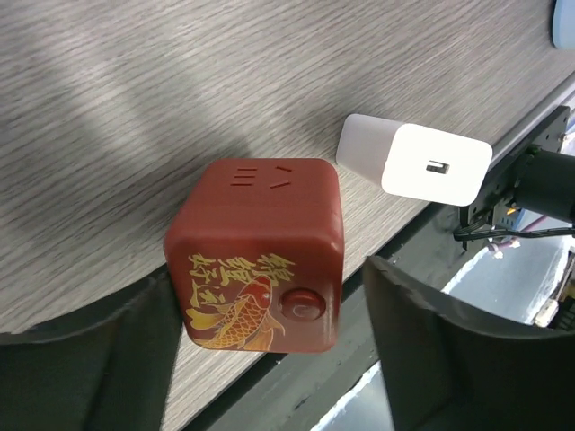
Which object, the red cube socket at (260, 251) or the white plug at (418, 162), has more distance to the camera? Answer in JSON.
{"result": "white plug"}
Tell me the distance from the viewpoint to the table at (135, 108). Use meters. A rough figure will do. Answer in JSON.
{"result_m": 0.13}
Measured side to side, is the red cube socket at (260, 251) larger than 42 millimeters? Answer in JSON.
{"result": true}
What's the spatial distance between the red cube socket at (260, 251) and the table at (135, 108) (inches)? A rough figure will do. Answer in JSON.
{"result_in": 3}
